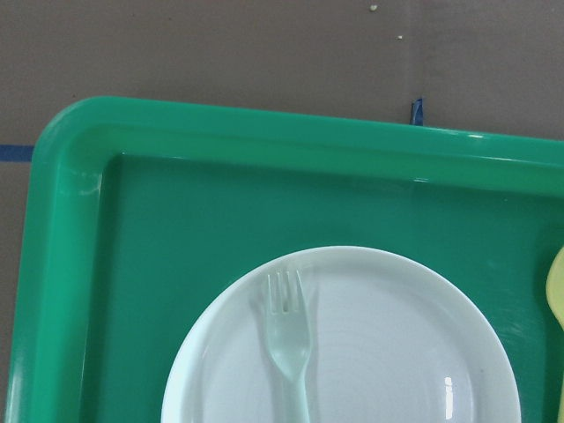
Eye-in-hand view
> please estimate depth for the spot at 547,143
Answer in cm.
About 20.9 cm.
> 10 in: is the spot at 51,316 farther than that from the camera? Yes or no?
No.
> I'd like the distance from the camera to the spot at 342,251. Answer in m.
About 0.214 m.
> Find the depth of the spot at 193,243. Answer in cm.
About 23.3 cm.
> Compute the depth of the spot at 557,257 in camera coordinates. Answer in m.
About 0.229 m.
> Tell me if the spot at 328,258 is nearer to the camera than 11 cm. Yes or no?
No.
